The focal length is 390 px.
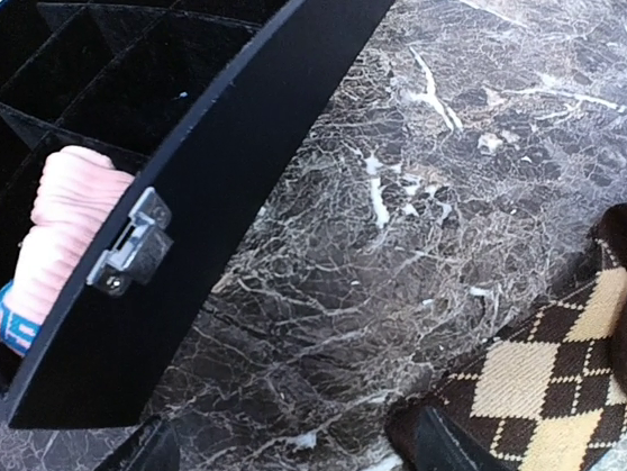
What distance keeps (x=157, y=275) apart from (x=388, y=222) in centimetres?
10.2

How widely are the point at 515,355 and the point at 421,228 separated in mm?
69

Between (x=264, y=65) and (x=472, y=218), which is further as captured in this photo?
(x=472, y=218)

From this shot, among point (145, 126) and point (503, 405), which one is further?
point (145, 126)

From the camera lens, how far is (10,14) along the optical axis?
0.18 m

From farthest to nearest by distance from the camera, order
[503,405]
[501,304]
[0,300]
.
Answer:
[501,304], [503,405], [0,300]

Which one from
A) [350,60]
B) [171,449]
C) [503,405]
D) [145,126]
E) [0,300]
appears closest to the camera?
[171,449]

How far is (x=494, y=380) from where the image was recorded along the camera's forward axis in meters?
0.14

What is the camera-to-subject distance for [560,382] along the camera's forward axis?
13.2 centimetres

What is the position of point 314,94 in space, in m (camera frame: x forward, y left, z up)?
(0.180, -0.001, 0.069)

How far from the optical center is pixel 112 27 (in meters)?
0.19

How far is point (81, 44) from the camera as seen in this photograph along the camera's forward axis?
0.19m

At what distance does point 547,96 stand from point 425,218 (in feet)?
0.42

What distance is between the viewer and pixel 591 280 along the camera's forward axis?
13.9cm

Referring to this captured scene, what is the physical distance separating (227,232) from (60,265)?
0.07m

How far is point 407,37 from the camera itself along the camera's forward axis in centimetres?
22.5

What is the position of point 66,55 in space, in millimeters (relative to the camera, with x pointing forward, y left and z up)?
(187, 151, 112)

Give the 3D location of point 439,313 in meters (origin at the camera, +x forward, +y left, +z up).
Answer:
(0.154, -0.053, -0.032)

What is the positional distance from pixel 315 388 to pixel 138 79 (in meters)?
0.17

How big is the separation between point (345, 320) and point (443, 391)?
49 mm

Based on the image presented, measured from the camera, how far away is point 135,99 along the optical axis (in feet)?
0.57

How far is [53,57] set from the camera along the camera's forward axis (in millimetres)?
179

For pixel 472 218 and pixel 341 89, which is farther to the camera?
pixel 341 89
